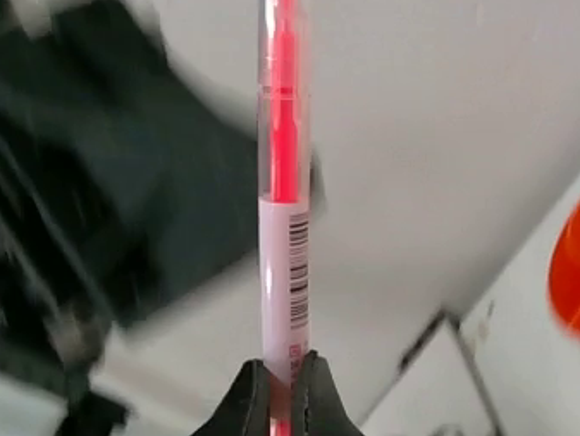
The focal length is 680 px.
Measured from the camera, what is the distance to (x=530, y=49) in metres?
0.663

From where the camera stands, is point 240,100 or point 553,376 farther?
point 240,100

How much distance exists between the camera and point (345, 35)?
66.1cm

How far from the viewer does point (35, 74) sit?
0.192 metres

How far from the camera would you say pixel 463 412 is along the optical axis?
24.90 inches

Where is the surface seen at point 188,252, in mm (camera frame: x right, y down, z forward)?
(-27, 9, 181)

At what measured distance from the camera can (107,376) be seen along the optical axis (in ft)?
2.670

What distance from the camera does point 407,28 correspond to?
65.8cm

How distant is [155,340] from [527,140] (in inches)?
18.42

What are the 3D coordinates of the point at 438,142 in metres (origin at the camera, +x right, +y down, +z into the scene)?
(0.151, -0.076, 0.699)

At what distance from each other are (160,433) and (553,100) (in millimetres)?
488

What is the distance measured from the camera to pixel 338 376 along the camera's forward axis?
0.815 meters

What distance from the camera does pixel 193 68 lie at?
67.0 centimetres

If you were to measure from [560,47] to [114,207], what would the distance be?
0.585 meters

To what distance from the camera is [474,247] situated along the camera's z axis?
2.440 ft

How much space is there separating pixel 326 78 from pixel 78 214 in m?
0.509

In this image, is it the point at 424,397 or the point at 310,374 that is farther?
the point at 424,397

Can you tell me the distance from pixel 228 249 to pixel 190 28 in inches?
20.53

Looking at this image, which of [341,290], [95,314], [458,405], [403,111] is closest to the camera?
[95,314]

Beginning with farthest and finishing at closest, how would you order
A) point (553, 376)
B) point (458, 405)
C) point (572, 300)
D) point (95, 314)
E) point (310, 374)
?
point (458, 405)
point (553, 376)
point (572, 300)
point (95, 314)
point (310, 374)

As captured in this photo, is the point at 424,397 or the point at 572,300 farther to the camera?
the point at 424,397

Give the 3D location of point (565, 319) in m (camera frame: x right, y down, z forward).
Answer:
(0.178, 0.065, 0.428)

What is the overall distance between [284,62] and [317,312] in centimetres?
66.4
